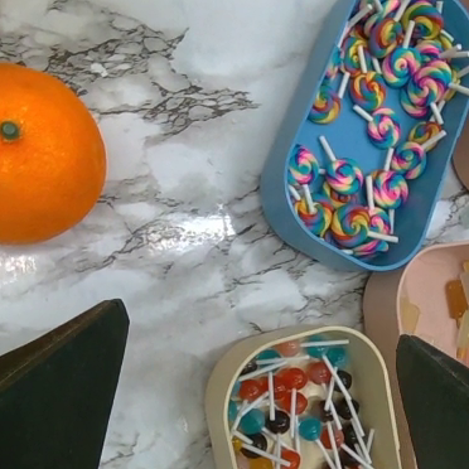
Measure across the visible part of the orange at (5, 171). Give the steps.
Physical size: about 7.1 cm
Opposite edges: (5, 63), (5, 243)
Apparent size = 243 - 63 = 180 px
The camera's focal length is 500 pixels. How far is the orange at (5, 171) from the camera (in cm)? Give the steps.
Depth = focal length * physical size / apparent size = 500 * 7.1 / 180 = 19.7 cm
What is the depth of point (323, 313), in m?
0.32
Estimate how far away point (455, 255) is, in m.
0.35
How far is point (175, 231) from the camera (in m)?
0.28
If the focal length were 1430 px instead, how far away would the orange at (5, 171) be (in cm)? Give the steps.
Depth = focal length * physical size / apparent size = 1430 * 7.1 / 180 = 56.4 cm
